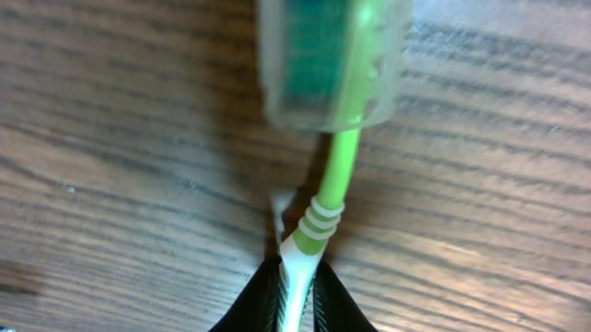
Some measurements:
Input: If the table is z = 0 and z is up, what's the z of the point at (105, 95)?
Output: Approximately 0.0 cm
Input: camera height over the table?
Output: Approximately 6.9 cm
